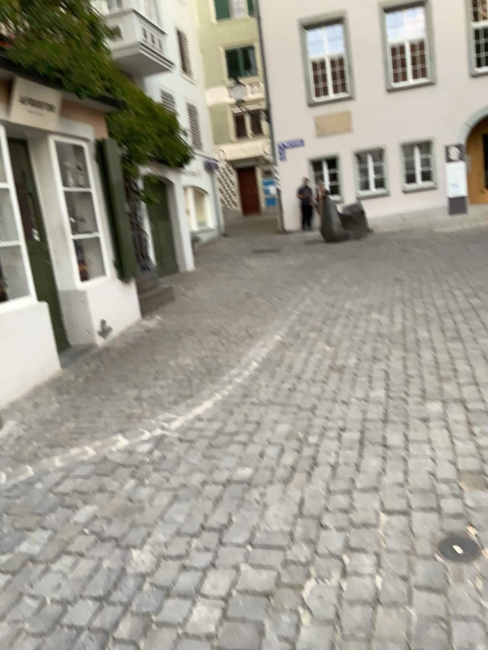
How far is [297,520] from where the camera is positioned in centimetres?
245

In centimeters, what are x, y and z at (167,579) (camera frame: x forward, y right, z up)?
(218, -31, -103)

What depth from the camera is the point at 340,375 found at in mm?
4273

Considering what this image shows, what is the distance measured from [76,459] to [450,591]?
2.26m

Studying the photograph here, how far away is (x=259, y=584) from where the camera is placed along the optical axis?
6.86ft

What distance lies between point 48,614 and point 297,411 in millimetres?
2028

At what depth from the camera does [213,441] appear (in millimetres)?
3381

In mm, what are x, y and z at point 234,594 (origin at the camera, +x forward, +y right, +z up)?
(2057, -42, -1029)

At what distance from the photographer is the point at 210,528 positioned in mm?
2482

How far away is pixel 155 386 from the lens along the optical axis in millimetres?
4590

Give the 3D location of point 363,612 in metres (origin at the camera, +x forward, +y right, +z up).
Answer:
(1.90, 0.42, -1.01)

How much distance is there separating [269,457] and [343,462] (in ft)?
1.40

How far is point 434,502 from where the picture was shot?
2453mm

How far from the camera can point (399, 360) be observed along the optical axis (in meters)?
4.45

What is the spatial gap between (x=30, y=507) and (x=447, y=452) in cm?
223

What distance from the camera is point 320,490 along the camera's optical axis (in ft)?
8.75

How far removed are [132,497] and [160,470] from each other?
300 mm
